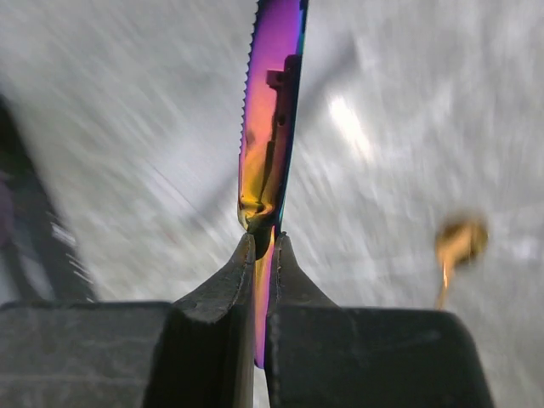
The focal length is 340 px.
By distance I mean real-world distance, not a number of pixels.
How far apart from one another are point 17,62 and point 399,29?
488 mm

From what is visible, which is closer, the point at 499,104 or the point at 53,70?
the point at 499,104

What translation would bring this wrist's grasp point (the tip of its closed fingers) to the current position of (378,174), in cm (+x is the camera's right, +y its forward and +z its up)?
(10.1, 16.9, 4.5)

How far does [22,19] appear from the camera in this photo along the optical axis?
0.446m

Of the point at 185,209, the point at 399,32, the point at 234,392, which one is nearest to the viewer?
the point at 234,392

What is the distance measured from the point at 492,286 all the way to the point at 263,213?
0.261 metres

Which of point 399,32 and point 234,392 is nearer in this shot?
point 234,392

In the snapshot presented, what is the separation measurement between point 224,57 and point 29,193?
1.046 feet

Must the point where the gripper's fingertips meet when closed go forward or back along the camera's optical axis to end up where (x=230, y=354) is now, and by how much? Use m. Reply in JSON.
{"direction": "back", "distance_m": 0.097}

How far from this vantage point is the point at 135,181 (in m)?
0.395

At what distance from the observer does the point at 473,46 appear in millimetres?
296

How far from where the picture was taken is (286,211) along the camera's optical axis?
343 mm

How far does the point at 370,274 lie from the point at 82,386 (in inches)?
12.36

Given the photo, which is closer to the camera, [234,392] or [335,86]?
[234,392]

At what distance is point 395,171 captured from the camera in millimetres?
314

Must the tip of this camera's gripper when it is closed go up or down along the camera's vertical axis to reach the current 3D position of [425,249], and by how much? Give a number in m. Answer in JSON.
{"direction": "down", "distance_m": 0.025}

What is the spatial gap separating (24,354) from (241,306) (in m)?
0.046

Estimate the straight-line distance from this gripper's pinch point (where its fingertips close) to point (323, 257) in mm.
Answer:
194

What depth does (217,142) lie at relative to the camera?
0.365 metres

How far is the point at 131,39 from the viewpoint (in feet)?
1.302

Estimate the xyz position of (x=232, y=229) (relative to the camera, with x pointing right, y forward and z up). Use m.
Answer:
(-0.049, 0.360, -0.029)

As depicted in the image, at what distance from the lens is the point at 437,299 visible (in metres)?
0.304

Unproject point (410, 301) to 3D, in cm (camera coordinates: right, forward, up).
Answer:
(12.3, 31.0, -9.2)

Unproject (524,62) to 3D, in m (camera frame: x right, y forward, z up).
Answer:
(0.212, 0.285, 0.120)

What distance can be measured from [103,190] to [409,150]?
353 mm

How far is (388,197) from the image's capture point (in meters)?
0.316

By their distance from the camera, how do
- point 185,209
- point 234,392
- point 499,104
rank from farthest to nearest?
point 185,209 → point 499,104 → point 234,392
